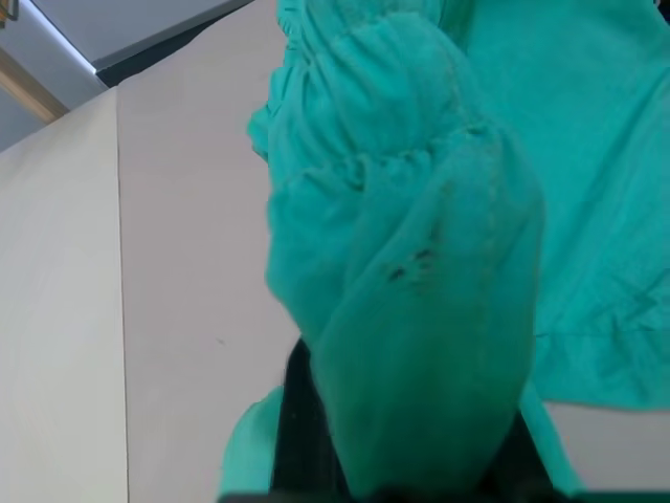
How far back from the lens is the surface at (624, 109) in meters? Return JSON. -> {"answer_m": 0.192}
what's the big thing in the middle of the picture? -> it's a piece of green fabric with gathered, stitched seams, maybe a garment.
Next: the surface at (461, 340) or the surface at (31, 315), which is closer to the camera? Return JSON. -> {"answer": "surface at (461, 340)"}
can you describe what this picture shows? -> a close-up of bunched-up teal green fabric with gathered seams, held up in front of a pale flat surface, with dark gripper parts at the bottom.
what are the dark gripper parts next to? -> they're right next to the green fabric, at its lower end.
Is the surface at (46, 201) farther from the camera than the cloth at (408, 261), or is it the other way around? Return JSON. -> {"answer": "surface at (46, 201)"}
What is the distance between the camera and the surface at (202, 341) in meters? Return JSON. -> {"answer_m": 0.265}
